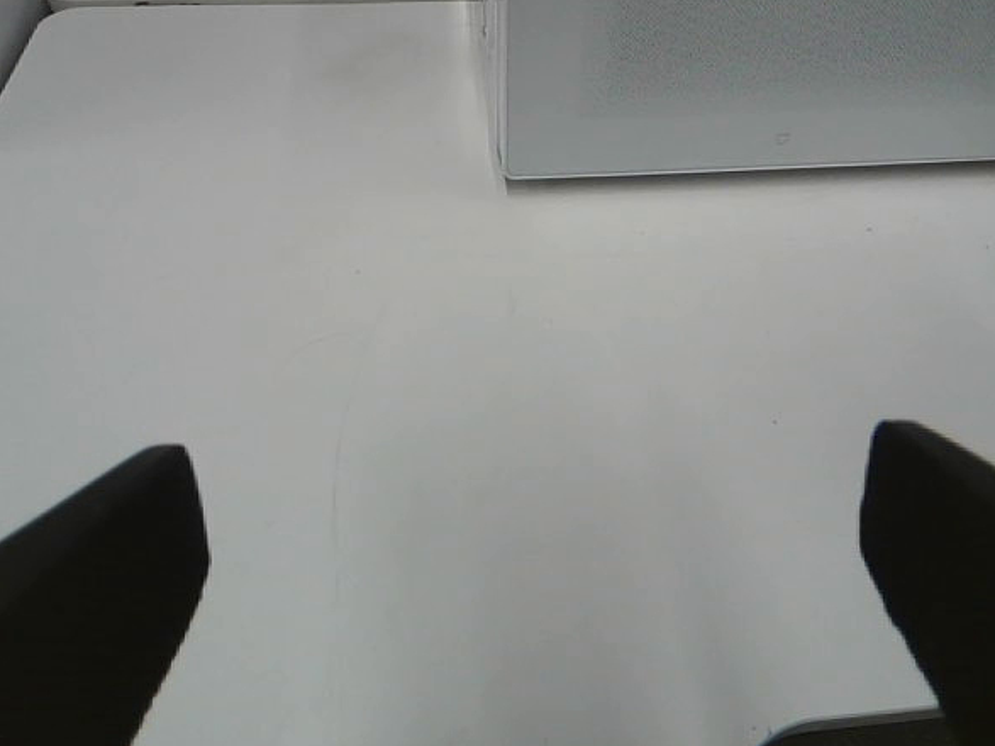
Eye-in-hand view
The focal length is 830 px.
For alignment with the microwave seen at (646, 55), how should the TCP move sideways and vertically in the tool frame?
right by 6.9 cm / up by 3.7 cm

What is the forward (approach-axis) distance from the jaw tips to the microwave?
about 39.9 cm

